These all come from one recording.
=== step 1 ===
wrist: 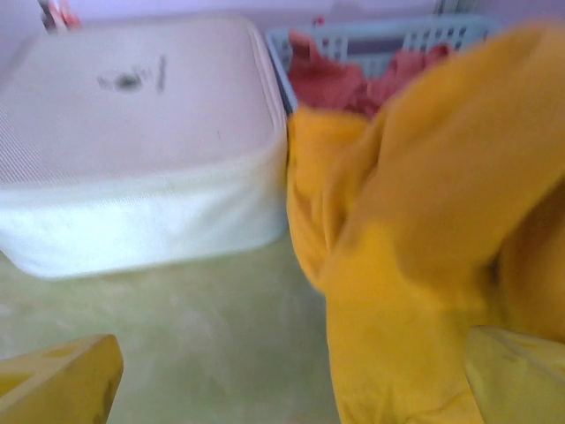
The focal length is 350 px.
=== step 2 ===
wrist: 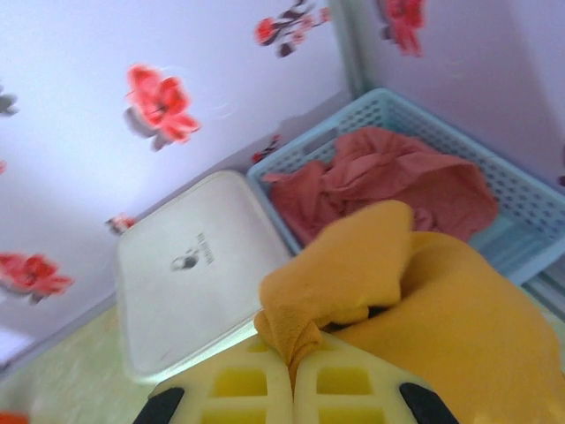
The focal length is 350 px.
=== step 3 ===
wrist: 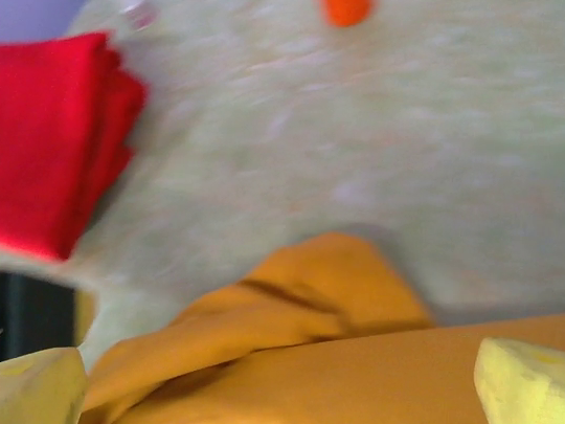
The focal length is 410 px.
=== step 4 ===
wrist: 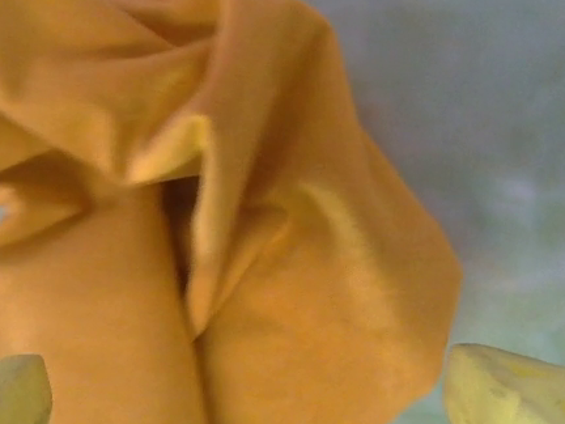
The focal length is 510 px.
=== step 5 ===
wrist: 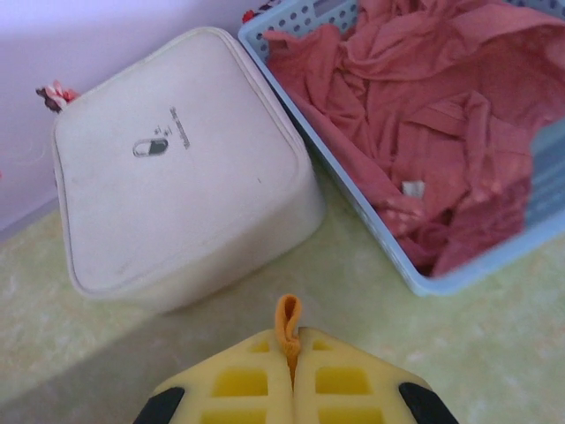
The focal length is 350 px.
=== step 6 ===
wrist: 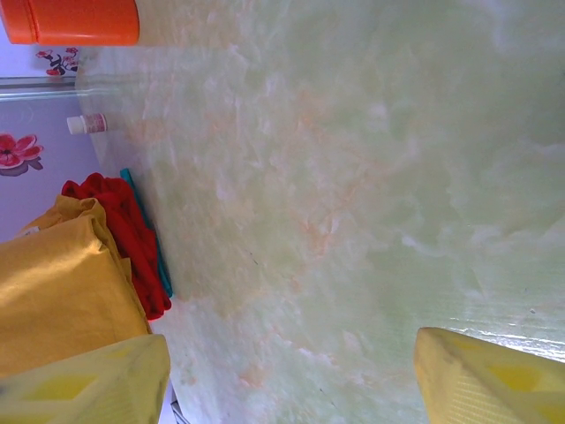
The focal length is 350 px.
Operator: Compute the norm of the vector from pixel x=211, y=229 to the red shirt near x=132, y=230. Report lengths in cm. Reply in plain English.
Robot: Just about 19.0 cm.
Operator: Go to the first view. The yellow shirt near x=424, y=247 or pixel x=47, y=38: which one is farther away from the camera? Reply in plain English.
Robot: Pixel x=47, y=38 lies farther out.
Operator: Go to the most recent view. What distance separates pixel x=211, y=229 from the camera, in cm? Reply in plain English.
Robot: Estimated at 33.8 cm.
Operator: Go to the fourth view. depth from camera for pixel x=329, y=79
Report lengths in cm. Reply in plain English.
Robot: Its depth is about 14.2 cm.
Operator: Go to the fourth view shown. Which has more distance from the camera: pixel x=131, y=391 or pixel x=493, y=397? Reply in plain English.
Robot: Probably pixel x=131, y=391.
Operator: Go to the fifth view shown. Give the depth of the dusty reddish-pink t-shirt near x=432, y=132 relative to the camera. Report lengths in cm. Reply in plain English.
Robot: The dusty reddish-pink t-shirt near x=432, y=132 sits about 34.2 cm away.
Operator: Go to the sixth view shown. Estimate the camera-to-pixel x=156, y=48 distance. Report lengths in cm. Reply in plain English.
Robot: 32.5 cm.
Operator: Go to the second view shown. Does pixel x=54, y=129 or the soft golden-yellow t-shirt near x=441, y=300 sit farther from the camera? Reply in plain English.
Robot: Pixel x=54, y=129, it's more distant.
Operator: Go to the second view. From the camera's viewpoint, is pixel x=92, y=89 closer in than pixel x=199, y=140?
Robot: yes
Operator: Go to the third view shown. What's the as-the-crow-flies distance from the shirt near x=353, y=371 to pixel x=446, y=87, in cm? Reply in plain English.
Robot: Estimated: 24.0 cm.
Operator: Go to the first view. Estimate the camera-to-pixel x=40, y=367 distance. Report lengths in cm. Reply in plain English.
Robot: 7.3 cm, roughly.
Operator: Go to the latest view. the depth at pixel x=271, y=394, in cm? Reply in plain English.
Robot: 33.2 cm or so.
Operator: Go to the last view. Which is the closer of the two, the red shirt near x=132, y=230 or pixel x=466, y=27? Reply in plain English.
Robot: Going with pixel x=466, y=27.
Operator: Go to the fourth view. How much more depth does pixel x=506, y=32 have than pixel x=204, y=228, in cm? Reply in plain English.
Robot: Around 2.2 cm deeper.
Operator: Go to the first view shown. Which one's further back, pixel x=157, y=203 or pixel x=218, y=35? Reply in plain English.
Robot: That's pixel x=218, y=35.
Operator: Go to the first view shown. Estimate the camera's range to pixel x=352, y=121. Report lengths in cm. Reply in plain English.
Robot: Somewhere near 20.7 cm.
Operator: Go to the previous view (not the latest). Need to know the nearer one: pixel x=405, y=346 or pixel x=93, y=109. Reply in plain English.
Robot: I'd say pixel x=405, y=346.
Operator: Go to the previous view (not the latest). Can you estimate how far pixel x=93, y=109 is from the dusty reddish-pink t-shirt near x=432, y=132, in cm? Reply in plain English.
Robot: Just about 35.8 cm.
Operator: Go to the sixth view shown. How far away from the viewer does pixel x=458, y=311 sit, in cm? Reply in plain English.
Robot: 15.2 cm or so.
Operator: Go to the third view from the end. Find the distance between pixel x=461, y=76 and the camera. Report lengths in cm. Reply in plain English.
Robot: That's 16.2 cm.
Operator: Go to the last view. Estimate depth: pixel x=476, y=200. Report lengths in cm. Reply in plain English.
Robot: It's 13.3 cm away.
